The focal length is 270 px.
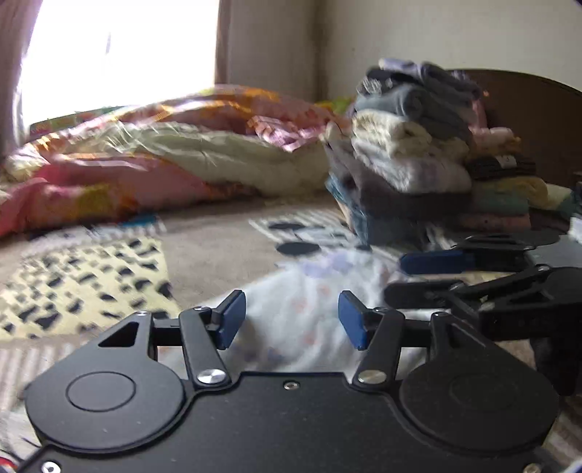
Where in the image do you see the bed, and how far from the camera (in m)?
[218, 247], 0.418 m

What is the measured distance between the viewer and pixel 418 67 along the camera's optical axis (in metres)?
0.38

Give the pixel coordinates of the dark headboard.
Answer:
(527, 108)

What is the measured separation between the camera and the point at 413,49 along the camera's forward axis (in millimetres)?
1082

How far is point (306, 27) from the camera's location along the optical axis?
1599 millimetres

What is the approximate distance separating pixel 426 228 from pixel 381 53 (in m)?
1.38

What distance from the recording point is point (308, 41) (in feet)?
5.42

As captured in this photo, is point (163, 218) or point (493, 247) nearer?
point (493, 247)

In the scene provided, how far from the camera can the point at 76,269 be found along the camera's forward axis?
31.6 centimetres

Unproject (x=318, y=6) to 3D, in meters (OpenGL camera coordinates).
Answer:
(0.202, 1.791, -1.558)

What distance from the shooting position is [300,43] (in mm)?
1628

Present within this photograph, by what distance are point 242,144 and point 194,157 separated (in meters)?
0.13

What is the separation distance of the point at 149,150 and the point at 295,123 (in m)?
0.49

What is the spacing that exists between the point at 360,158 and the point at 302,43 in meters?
1.70

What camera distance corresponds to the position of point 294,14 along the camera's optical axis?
1.51 meters

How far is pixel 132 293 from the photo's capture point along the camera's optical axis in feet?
0.92

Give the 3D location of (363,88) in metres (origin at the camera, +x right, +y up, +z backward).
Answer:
(0.140, 0.286, -0.465)

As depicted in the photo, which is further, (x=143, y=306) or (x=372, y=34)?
(x=372, y=34)

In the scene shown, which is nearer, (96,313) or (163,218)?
(96,313)
